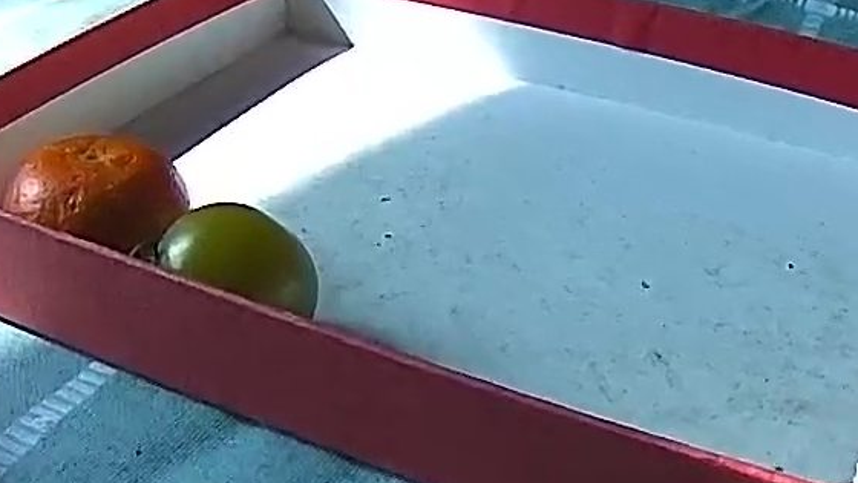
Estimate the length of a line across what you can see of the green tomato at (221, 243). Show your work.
True span ≈ 3.2 cm
Endpoints: (170, 226), (316, 275)
Apparent span = √((316 - 170)² + (275 - 226)²) = 154 px
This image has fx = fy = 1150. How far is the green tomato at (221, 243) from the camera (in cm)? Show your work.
Distance from the camera = focal length × true span / apparent span = 1150 × 3.2 / 154 = 23.9 cm
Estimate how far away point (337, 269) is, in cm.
27.2
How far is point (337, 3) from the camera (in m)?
0.384
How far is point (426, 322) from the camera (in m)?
0.259
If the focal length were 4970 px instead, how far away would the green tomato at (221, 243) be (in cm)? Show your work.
Distance from the camera = focal length × true span / apparent span = 4970 × 3.2 / 154 = 103.3 cm
